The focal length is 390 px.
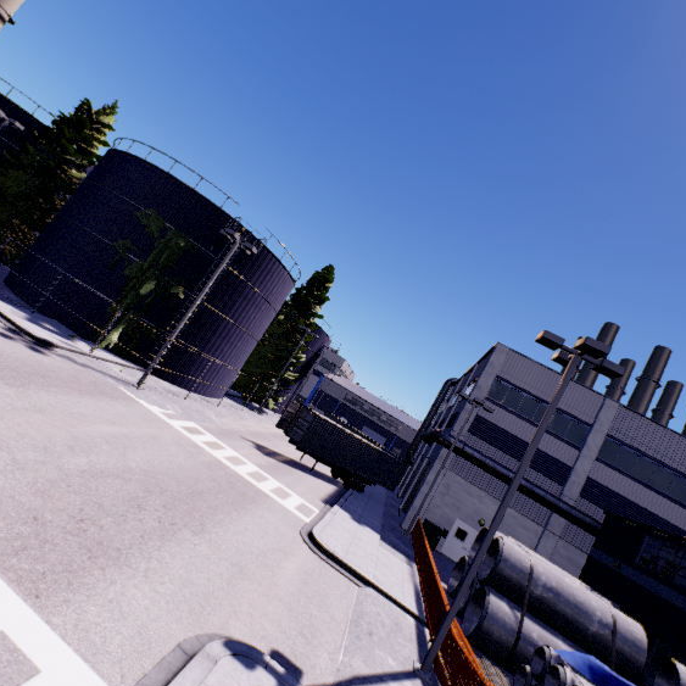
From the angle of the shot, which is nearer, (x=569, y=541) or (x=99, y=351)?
(x=99, y=351)

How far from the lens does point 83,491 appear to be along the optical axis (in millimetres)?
9473

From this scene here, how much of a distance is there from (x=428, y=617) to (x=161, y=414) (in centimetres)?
1457

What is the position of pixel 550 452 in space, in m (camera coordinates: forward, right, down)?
(27.49, 14.37, 7.59)

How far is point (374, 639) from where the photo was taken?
1082cm

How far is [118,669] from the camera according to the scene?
5832mm

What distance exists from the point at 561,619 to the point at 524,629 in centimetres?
180

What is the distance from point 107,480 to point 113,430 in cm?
400

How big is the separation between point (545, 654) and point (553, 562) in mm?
16208

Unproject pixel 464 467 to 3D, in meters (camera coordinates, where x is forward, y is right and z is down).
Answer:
(27.94, 8.58, 8.75)

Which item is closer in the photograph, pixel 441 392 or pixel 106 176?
pixel 106 176

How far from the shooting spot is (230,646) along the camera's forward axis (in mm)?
7145

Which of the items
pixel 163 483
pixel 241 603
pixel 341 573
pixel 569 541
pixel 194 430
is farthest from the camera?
pixel 569 541

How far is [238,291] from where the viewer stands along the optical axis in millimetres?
29214

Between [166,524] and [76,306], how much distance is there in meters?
20.4

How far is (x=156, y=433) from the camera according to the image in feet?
54.3

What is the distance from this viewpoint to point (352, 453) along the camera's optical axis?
2896 centimetres

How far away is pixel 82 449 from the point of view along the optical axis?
37.5 feet

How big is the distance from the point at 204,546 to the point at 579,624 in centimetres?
1394

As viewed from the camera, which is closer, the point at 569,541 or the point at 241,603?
the point at 241,603

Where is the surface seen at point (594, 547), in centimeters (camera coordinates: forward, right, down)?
(2317, 1456, 1186)

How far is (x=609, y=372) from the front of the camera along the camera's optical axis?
11.7 meters

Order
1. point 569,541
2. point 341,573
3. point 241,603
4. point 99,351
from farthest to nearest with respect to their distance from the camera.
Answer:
point 569,541
point 99,351
point 341,573
point 241,603
